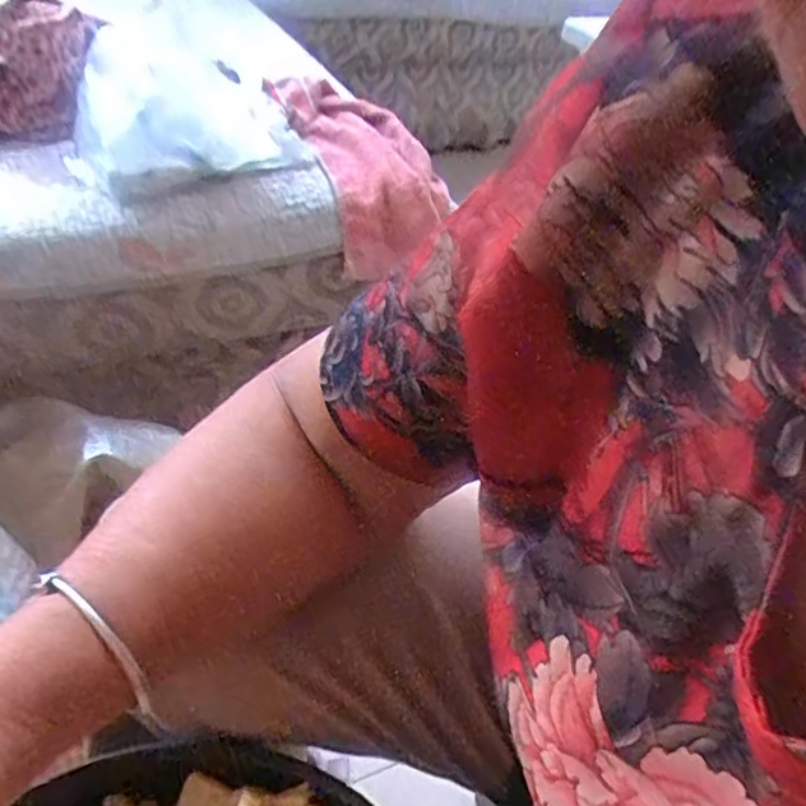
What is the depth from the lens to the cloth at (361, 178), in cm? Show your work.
Opposite edges: (294, 77), (382, 277)
Physical size across the line of sight ≈ 26.3 cm
Apparent size = √((382 − 294)² + (277 − 77)²) = 219 px
Focal length ≈ 740 px
Depth = focal length × physical size / apparent size = 740 × 26.3 / 219 = 88.9 cm
